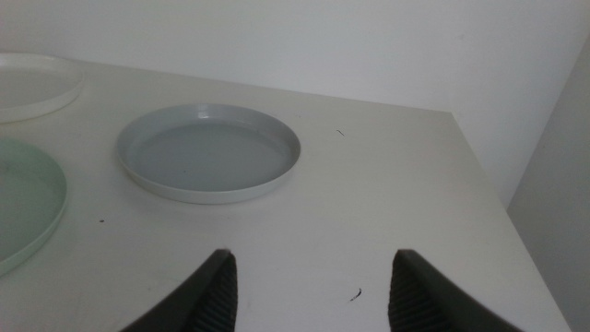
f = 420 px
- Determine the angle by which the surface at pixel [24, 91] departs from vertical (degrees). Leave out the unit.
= 89
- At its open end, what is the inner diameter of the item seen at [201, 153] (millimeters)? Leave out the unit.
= 176
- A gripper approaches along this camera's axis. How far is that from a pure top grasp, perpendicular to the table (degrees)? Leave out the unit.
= 58
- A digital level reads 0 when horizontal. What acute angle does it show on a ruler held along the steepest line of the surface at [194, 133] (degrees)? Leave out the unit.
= 1
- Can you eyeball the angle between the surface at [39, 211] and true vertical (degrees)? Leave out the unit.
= 89
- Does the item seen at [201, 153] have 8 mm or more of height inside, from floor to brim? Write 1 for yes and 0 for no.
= 1
